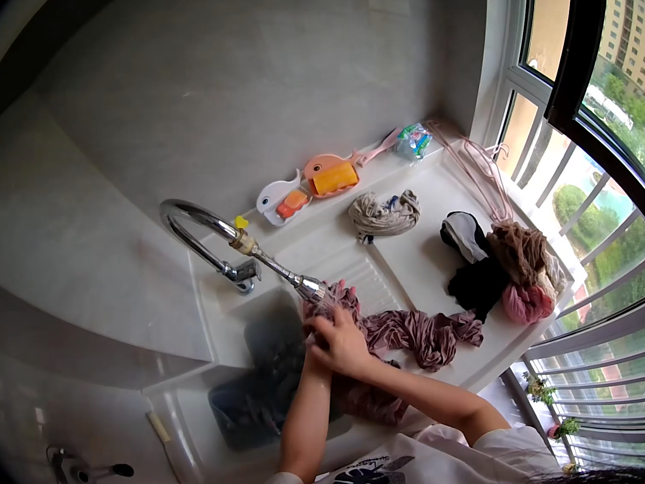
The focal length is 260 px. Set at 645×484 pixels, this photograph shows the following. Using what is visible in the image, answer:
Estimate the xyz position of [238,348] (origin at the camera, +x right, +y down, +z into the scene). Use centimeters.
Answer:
(-23.3, 29.3, 65.8)

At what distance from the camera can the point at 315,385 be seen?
44.0cm

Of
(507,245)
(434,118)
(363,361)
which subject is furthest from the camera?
(434,118)

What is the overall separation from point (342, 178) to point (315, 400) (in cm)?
50.4

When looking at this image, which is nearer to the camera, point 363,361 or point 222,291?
point 363,361

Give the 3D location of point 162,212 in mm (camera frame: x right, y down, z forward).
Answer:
(-257, -46, 364)

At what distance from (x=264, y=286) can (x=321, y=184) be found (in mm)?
303

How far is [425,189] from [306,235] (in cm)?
34.4

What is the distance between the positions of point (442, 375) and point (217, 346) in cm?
51.4

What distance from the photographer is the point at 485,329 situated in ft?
1.54

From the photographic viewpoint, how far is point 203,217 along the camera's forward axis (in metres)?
0.35

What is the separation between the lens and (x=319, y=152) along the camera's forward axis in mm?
652

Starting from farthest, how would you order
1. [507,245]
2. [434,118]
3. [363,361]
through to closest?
[434,118] > [507,245] > [363,361]

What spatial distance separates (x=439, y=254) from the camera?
1.904 feet

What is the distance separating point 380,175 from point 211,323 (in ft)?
1.93

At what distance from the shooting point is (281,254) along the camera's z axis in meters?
0.68

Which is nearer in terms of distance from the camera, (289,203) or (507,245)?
(507,245)

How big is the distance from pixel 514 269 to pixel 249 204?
65.7cm

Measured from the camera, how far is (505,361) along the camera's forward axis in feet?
1.38

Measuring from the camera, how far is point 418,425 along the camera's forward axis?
428 millimetres

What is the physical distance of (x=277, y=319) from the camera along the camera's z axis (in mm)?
698

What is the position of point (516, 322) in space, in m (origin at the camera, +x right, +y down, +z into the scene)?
(0.425, 0.181, 0.441)

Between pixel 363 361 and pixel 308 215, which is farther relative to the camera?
pixel 308 215
